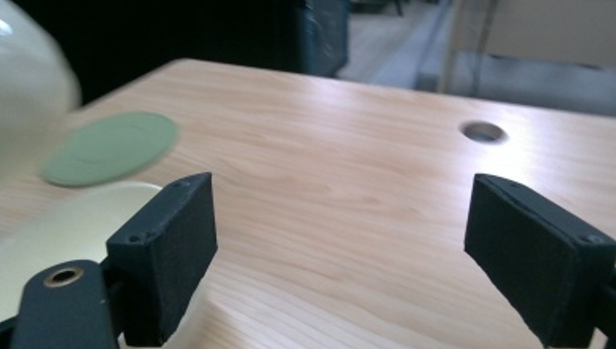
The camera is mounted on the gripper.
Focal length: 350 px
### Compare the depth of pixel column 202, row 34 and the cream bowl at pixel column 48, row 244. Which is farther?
Pixel column 202, row 34.

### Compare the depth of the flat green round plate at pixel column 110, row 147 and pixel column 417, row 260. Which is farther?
The flat green round plate at pixel column 110, row 147.

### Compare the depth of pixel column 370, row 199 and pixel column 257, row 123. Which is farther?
Pixel column 257, row 123.

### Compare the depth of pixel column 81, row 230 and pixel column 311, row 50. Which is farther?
Pixel column 311, row 50.

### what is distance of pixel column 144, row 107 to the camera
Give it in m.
0.516 m.

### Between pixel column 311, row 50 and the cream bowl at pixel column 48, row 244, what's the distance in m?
1.477 m.

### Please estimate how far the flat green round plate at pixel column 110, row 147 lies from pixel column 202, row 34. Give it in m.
1.071 m.

